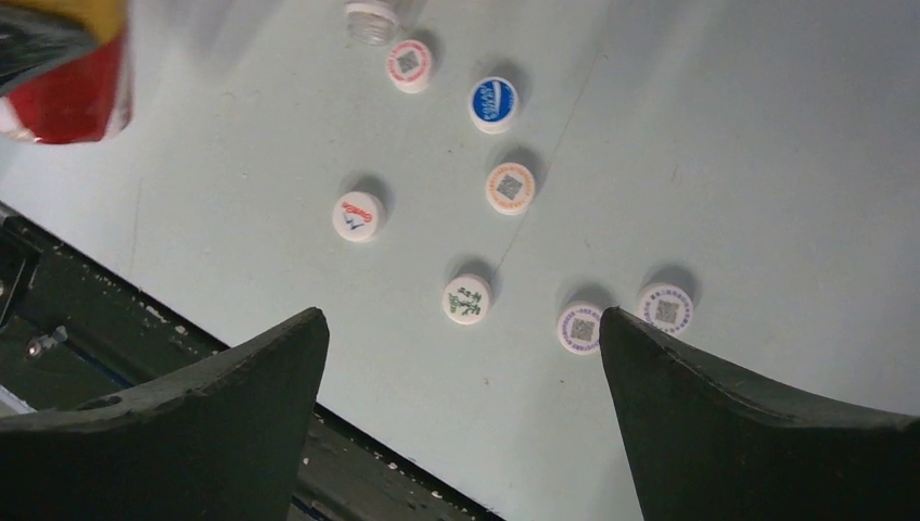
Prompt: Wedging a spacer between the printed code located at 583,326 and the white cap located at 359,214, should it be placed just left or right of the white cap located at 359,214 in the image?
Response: Right

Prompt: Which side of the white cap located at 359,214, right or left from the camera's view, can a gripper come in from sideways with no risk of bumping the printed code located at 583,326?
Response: Left

